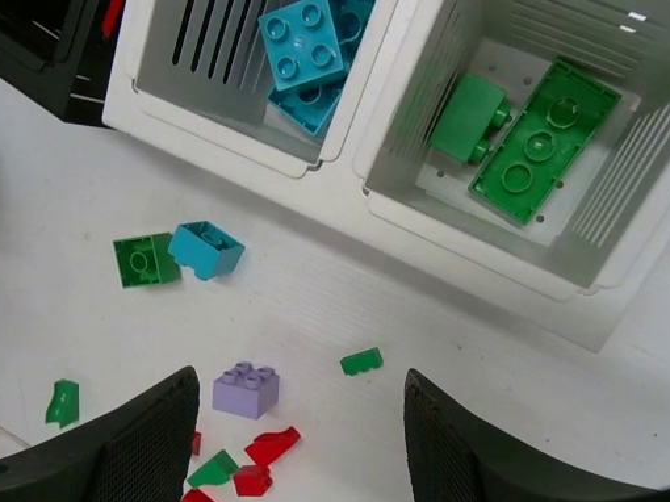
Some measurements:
Operator: Moving the green brick at (143, 259) horizontally to reach the small red plastic brick at (269, 446): right or left?
Robot: right
Operator: What vertical direction in the picture is the green brick at (143, 259) from the small red plastic brick at (269, 446), up or down?
Robot: up
